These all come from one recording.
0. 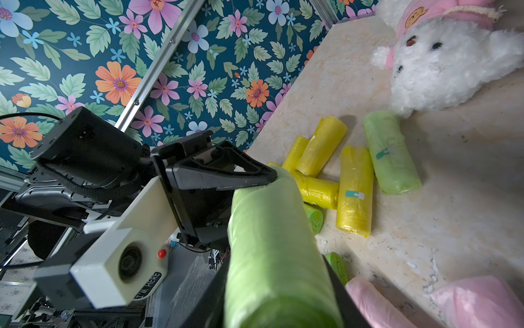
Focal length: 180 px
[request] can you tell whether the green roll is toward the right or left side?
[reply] right
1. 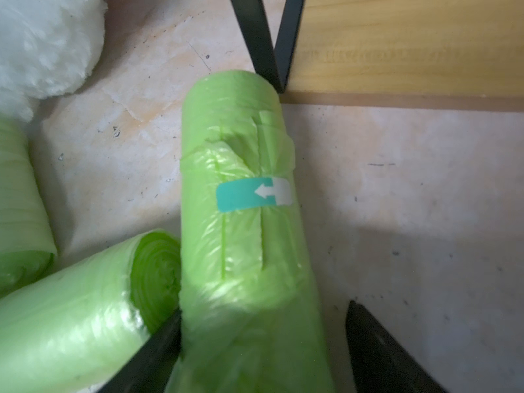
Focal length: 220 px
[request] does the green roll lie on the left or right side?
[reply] left
